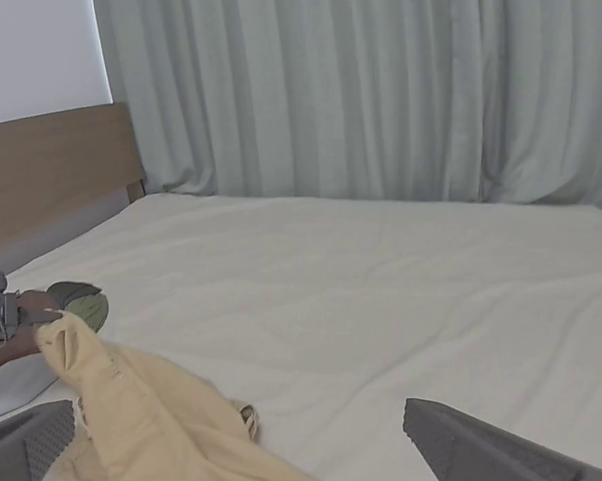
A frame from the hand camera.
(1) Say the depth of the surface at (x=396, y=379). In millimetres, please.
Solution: The depth is 551 millimetres.
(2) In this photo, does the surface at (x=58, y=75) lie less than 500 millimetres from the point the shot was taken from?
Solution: No
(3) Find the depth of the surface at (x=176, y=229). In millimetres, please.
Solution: Somewhere near 1210 millimetres.
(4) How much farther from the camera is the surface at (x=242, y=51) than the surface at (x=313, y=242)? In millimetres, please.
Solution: Around 227 millimetres deeper.
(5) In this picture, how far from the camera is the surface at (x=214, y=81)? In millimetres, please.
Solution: 1370 millimetres, roughly.
